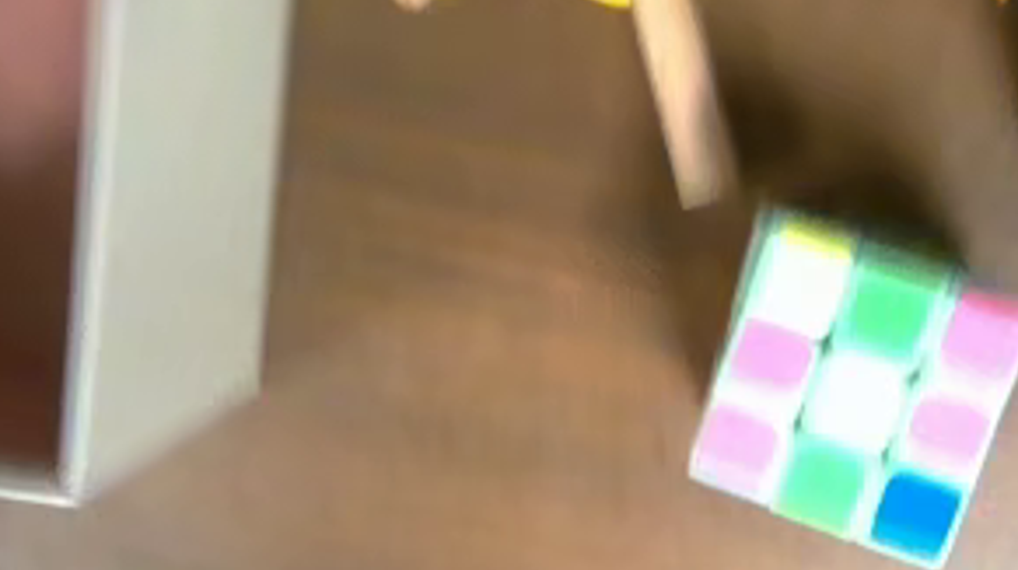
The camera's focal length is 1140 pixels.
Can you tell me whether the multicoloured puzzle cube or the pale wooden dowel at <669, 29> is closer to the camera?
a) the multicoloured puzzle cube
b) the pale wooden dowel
a
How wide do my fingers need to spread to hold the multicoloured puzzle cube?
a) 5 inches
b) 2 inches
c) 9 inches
b
